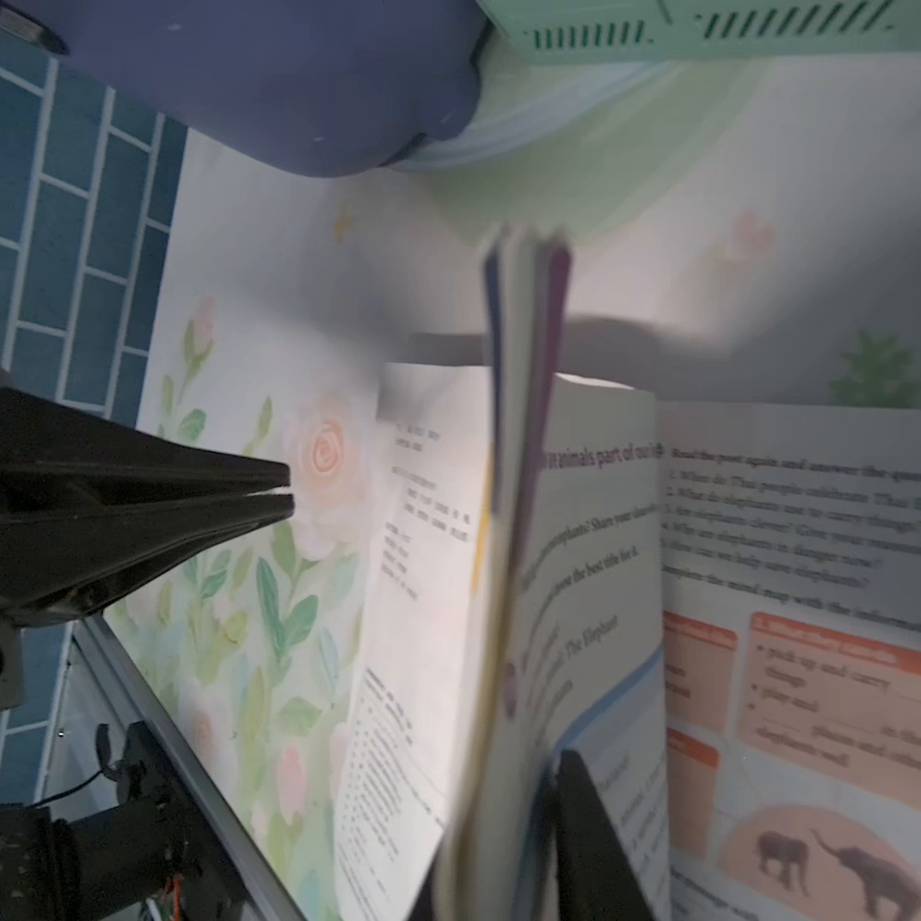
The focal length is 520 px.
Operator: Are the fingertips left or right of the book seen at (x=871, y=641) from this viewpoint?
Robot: left
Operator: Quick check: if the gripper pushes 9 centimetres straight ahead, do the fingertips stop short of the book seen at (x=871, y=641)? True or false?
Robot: false
